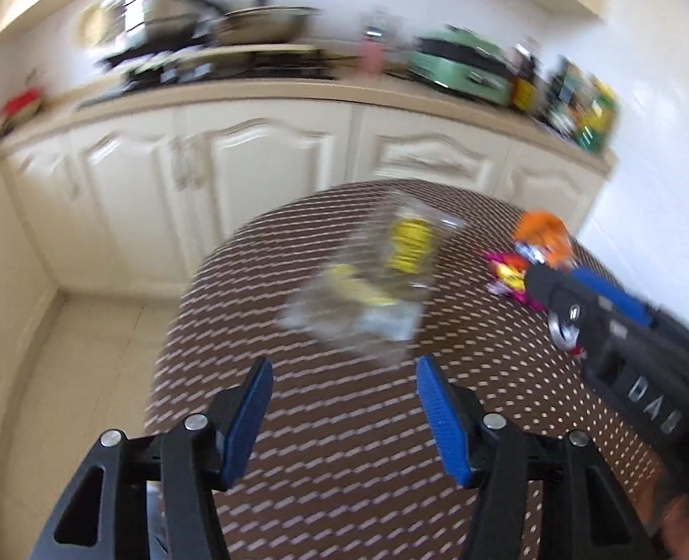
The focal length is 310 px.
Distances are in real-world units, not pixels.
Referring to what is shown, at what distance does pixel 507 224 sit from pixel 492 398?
0.256 m

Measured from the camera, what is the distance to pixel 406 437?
157mm

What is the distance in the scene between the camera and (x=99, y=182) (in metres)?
0.624

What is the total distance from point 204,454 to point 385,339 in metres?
0.147

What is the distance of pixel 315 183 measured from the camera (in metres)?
0.700

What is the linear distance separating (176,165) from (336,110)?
40.5 centimetres

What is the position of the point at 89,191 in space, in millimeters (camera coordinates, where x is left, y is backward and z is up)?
(743, -635, 261)

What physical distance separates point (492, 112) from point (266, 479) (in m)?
0.815

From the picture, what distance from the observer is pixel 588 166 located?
639 millimetres

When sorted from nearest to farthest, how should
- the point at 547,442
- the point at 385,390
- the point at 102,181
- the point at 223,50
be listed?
the point at 547,442 → the point at 385,390 → the point at 223,50 → the point at 102,181

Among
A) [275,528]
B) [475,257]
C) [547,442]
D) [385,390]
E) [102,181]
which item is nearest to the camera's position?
[547,442]

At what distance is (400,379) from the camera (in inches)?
7.38

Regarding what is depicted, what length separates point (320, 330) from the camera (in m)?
0.201

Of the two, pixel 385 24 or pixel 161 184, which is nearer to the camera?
pixel 161 184

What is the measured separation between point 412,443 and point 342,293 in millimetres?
109

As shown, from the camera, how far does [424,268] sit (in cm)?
25.0

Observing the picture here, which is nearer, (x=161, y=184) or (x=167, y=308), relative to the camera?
(x=161, y=184)

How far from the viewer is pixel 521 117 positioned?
0.695m

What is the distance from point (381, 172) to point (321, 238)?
0.469 m

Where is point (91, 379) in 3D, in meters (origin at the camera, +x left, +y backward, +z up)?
(0.896, -0.765, -0.348)

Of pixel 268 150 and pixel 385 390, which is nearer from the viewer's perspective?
pixel 385 390

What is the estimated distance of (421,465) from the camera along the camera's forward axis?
5.70 inches

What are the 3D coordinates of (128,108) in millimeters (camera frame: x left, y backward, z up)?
(503, -498, 402)
